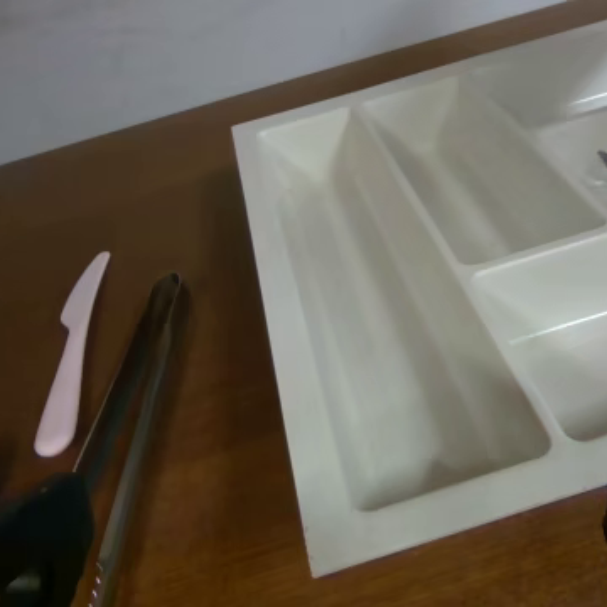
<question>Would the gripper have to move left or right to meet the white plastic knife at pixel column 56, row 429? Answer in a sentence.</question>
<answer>Relative to the end effector, the white plastic knife falls on the left.</answer>
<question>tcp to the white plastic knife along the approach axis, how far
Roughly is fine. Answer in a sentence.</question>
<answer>Ignoring sideways offset, the white plastic knife is ahead of the fingertips along the approach axis by 162 mm.</answer>
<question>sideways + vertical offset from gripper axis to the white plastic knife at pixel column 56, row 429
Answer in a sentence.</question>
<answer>The alignment correction needed for the white plastic knife at pixel column 56, row 429 in gripper coordinates is 159 mm to the left and 116 mm down.</answer>
